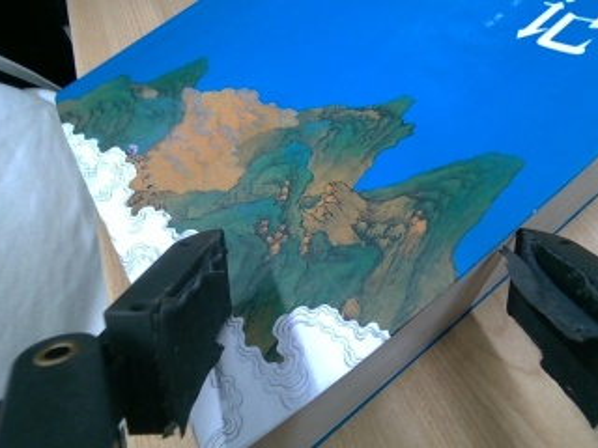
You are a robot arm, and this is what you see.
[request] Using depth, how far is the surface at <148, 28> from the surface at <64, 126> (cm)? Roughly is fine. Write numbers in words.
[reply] eleven centimetres
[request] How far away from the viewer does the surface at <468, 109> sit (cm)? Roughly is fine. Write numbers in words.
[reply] eleven centimetres
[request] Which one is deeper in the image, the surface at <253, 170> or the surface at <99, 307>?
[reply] the surface at <99, 307>
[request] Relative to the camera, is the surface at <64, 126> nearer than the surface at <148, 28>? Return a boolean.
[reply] true
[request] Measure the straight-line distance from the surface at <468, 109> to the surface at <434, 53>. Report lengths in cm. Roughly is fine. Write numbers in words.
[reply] three centimetres
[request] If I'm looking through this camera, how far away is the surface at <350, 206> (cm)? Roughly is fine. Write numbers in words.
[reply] eleven centimetres
